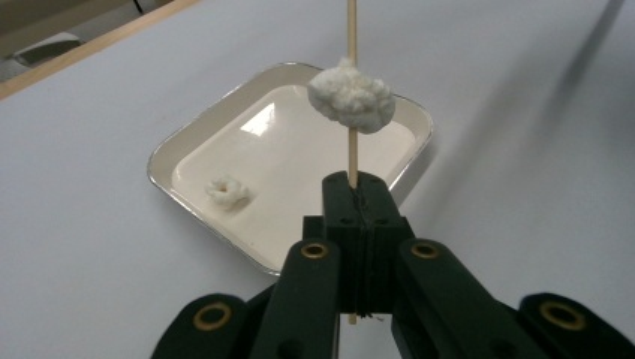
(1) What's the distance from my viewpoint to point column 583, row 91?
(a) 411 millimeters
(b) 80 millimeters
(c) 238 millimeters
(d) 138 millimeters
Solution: (c) 238 millimeters
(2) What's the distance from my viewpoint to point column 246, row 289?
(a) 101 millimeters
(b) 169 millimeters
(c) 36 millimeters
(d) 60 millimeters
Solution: (b) 169 millimeters
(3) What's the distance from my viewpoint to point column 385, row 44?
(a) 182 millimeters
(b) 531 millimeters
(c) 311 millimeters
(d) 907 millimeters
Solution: (c) 311 millimeters
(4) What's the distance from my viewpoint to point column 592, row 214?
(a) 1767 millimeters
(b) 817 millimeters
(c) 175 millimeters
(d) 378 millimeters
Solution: (c) 175 millimeters
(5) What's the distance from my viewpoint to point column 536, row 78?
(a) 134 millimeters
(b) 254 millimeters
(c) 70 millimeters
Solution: (b) 254 millimeters
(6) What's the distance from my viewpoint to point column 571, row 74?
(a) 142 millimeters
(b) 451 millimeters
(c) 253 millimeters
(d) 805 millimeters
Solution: (c) 253 millimeters
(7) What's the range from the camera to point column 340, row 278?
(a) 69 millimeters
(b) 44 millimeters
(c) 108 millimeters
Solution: (a) 69 millimeters
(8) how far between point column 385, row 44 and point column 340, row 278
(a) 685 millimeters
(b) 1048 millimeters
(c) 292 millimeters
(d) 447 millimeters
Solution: (c) 292 millimeters
